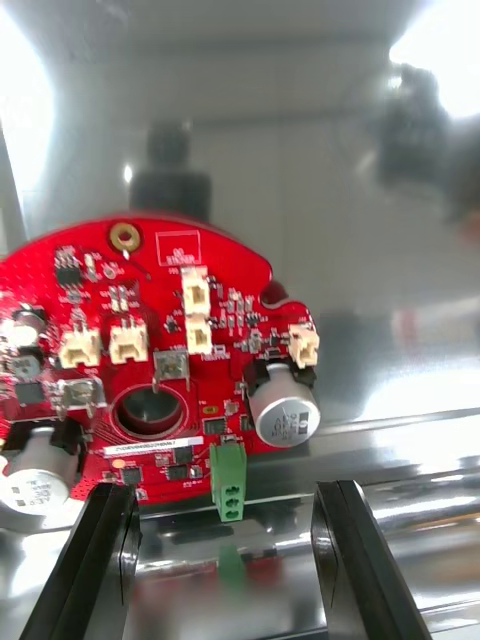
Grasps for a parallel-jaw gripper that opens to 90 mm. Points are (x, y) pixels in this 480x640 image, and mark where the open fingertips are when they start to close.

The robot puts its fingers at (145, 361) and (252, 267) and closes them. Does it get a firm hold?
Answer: No

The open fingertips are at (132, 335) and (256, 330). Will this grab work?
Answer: Yes

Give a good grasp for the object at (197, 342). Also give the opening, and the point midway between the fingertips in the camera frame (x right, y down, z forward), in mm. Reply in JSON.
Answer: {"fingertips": [[122, 328], [268, 304]], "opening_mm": 35, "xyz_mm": [-8, 1, 94]}

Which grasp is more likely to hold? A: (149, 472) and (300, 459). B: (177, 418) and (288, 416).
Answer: A

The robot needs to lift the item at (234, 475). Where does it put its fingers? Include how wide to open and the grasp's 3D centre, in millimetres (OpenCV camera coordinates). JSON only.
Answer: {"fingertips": [[173, 476], [275, 471]], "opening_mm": 31, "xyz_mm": [-1, 49, 118]}

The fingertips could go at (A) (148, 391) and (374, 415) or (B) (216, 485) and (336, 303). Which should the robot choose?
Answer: A

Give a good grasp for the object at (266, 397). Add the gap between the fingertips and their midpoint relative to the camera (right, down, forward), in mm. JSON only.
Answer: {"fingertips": [[203, 384], [348, 378]], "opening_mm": 40, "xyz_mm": [13, 19, 104]}

